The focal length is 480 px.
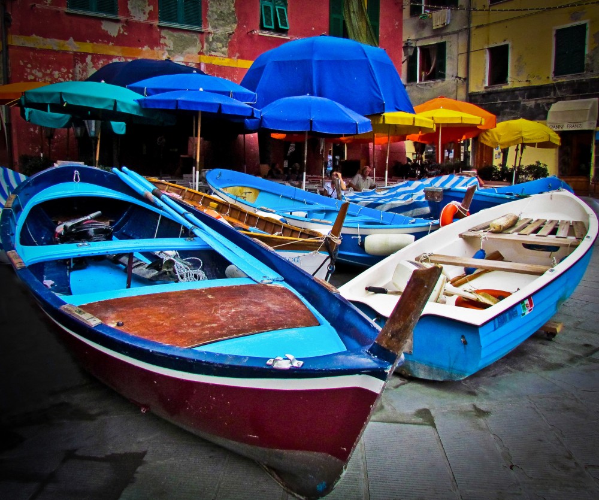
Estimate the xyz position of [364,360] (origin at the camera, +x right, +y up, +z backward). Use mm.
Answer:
(290, -495, -2135)

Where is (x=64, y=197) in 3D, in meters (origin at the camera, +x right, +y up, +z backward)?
(-2.53, 0.57, -5.15)

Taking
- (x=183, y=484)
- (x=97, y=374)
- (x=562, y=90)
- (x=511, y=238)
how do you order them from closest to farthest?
1. (x=183, y=484)
2. (x=97, y=374)
3. (x=511, y=238)
4. (x=562, y=90)

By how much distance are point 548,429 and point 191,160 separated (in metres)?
10.6

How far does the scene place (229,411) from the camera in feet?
7.82

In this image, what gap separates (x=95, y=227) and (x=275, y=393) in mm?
3180

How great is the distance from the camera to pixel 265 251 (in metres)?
3.99

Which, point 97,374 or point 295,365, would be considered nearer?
point 295,365

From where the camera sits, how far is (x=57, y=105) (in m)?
8.05

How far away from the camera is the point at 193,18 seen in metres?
13.0

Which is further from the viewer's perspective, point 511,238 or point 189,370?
point 511,238

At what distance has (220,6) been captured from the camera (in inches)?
519

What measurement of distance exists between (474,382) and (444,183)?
7.11m

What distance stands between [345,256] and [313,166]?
319 inches

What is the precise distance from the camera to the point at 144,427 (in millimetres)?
3090

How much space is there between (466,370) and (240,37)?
12625 mm

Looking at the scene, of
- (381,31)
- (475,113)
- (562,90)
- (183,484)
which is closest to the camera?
(183,484)

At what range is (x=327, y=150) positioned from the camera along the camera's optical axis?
15.3m

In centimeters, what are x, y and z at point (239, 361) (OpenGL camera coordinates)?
(-27, -51, -219)

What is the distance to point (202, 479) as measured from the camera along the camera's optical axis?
8.50 ft

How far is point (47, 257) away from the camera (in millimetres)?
3580

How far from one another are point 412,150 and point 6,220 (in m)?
23.4

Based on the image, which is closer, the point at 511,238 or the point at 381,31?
the point at 511,238
